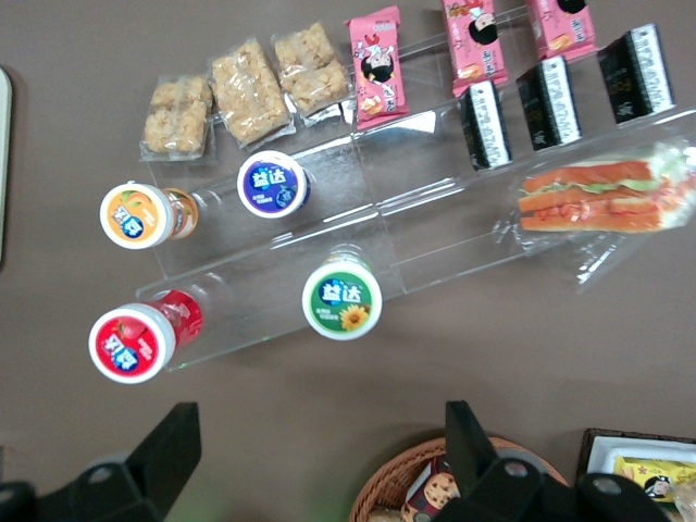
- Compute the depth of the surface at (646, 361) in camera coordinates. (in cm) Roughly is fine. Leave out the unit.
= 53
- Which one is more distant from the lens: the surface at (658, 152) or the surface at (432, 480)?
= surface at (432, 480)
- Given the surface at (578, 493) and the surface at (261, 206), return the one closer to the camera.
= surface at (578, 493)
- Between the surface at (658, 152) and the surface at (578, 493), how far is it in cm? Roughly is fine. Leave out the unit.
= 25
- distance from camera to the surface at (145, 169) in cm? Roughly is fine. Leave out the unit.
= 51
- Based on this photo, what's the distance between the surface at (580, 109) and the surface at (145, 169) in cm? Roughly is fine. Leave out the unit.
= 52
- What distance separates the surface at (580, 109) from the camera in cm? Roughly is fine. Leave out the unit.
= 49
